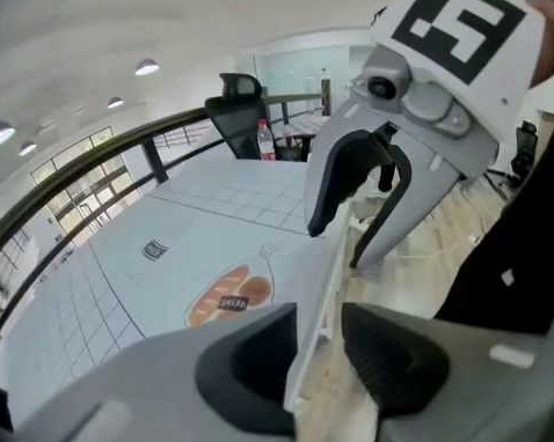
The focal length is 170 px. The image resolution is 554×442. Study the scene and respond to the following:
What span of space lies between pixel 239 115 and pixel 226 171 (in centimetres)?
48.6

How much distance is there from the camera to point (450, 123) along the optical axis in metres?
0.06

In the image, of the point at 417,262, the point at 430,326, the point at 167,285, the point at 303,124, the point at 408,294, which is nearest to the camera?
the point at 430,326

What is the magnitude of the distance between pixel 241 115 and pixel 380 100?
3.501 ft

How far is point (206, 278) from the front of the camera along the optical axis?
0.30 meters

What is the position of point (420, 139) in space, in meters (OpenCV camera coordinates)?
(0.085, -0.051, 0.077)

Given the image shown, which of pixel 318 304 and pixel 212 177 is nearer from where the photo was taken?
pixel 318 304

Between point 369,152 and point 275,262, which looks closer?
point 369,152

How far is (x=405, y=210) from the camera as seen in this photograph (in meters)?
0.09

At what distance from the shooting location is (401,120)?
0.272 ft

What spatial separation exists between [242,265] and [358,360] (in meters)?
0.24

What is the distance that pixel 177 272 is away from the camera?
318 millimetres

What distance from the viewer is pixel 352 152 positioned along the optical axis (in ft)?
0.39

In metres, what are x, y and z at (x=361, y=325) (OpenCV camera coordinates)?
(0.051, 0.069, 0.094)

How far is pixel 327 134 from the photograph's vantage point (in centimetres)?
12.3

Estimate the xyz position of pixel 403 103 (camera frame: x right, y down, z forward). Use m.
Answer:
(0.070, -0.069, 0.071)

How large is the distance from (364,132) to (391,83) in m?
0.04

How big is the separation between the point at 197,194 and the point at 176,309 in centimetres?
39.6

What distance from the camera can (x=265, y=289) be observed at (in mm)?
261

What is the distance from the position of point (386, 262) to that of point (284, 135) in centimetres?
118.2

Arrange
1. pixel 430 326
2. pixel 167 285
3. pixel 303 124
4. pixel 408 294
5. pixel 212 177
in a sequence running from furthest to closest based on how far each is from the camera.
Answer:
pixel 303 124 > pixel 408 294 > pixel 212 177 > pixel 167 285 > pixel 430 326

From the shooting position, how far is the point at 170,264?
13.34 inches

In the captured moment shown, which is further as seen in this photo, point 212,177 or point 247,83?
point 247,83
